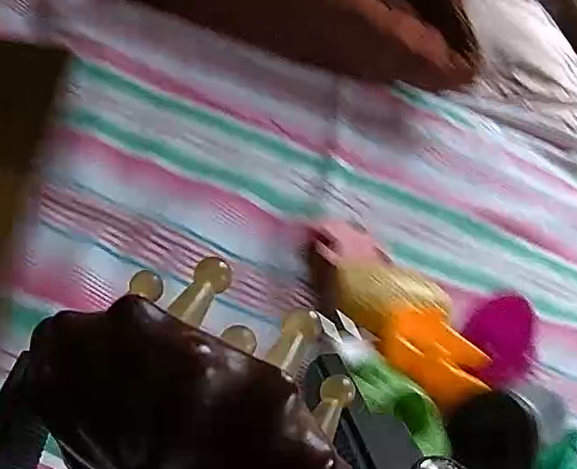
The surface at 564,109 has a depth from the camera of 56.6 centimeters.
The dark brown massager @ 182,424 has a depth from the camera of 7.8 centimeters.
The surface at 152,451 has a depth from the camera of 7.9 centimeters.
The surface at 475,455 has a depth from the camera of 23.5 centimeters.
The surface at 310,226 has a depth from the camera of 32.0 centimeters.
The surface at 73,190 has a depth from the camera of 27.0 centimeters.
